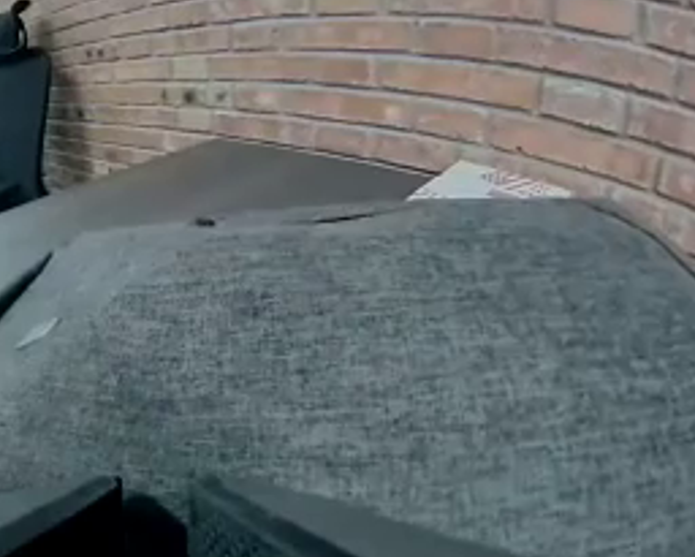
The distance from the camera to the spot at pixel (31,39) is 0.982m.
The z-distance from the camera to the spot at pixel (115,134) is 0.997m.
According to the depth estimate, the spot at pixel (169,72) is 0.820m from the camera.
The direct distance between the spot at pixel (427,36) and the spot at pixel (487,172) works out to 0.211m.
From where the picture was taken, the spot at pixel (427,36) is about 0.598m away.
